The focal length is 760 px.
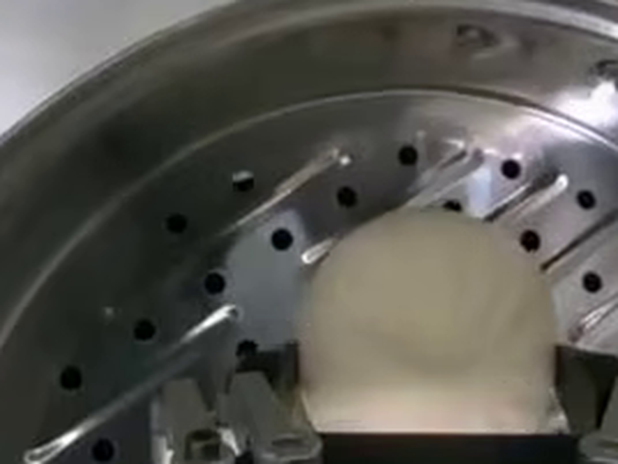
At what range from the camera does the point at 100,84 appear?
0.573ft

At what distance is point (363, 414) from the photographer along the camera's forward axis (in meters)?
0.222

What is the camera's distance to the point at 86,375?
238mm

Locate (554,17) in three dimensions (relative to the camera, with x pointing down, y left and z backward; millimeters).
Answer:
(-56, -64, -189)

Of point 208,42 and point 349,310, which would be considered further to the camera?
point 349,310

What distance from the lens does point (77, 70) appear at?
404 mm

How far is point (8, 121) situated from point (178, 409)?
0.279m

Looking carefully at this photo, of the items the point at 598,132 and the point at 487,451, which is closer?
the point at 487,451

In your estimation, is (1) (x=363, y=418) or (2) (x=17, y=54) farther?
(2) (x=17, y=54)

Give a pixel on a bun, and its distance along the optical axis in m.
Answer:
[423,328], 0.222 m

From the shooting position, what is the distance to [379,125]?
0.816 ft

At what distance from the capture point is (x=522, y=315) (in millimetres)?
226

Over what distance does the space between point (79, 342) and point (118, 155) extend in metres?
0.059

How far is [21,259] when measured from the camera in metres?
0.219

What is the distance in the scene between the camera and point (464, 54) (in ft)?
0.730

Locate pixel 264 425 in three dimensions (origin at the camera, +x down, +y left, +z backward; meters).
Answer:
(0.040, 0.009, -0.162)

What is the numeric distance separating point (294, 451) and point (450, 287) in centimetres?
9.0

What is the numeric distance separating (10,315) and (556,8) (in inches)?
6.85
